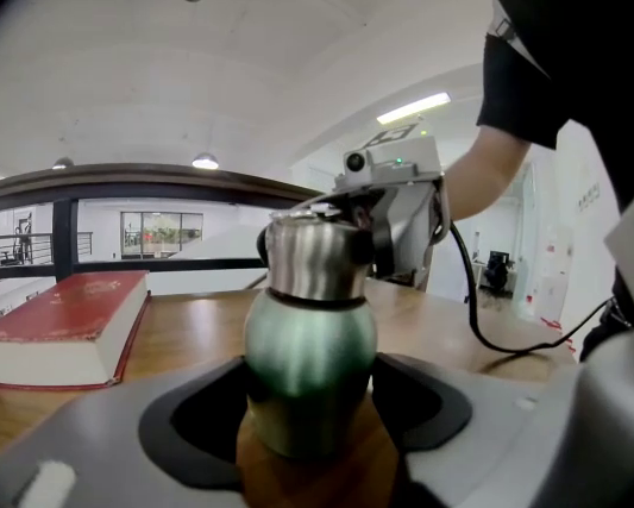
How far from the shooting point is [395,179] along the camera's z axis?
138mm

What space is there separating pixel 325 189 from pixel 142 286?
12.352 ft

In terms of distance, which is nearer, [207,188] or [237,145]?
[207,188]

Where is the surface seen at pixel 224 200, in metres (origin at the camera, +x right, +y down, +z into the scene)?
(-0.232, -0.140, 0.414)

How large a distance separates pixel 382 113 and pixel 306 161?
1.895 meters

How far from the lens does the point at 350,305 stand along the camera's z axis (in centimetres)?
8.6

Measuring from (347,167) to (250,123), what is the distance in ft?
13.770

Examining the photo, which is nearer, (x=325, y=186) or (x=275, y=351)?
(x=275, y=351)

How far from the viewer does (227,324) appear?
0.220 meters

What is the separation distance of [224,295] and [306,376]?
1.051 feet

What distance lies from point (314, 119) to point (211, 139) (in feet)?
9.059

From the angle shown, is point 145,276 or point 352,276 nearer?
point 352,276

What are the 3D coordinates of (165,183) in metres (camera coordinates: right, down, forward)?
(-0.334, -0.167, 0.315)

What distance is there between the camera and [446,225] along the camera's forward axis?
0.427ft

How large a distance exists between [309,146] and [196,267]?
2470 mm

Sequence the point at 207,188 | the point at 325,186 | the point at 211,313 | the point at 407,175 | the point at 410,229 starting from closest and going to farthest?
1. the point at 410,229
2. the point at 407,175
3. the point at 211,313
4. the point at 207,188
5. the point at 325,186

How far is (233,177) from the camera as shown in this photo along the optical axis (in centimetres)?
40.8

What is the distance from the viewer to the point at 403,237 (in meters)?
0.066

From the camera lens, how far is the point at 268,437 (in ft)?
0.253

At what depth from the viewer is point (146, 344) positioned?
0.447 ft

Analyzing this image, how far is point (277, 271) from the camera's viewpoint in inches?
3.51

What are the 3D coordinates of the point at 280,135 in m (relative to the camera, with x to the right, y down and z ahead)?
(-0.614, -2.104, 2.833)

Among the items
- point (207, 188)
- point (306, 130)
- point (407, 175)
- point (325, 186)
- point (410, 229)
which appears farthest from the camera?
point (325, 186)
